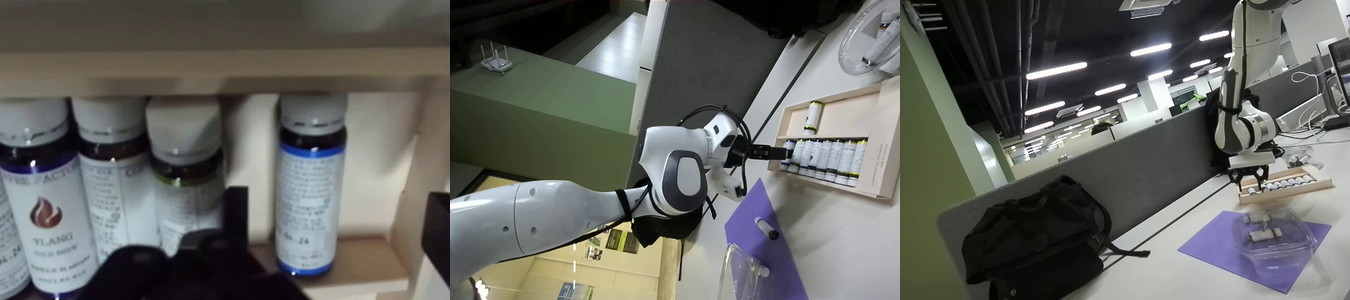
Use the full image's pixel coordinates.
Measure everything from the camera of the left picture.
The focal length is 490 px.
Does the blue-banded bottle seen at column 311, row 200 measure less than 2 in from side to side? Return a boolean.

True

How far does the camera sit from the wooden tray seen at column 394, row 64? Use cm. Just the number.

15.1

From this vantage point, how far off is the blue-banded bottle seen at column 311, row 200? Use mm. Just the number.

166

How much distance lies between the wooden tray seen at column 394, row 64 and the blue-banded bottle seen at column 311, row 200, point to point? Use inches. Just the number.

2.0

